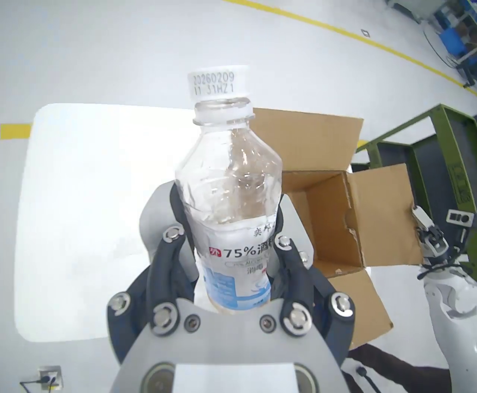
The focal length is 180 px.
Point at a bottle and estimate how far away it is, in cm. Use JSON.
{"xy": [229, 178], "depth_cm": 9.1}
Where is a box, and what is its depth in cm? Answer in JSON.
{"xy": [356, 219], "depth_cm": 39.0}
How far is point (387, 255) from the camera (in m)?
0.37
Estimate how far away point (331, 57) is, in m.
1.78
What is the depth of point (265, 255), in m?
0.11
